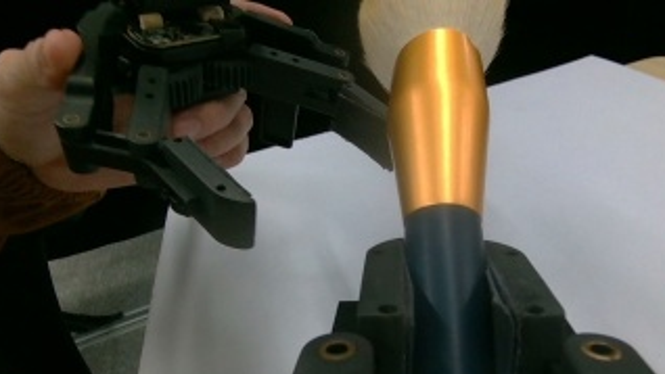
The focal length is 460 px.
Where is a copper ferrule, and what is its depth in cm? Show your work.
Position in the image: (436, 126)
Edges: (387, 122), (486, 122)
Size in pixels = 486 - 387 = 99 px
True size ≈ 1.9 cm
Distance from the camera = focal length · true size / size in pixels = 460 · 1.9 / 99 = 8.8 cm
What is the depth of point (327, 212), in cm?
37.3
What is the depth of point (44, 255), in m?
0.380
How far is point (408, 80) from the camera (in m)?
0.090
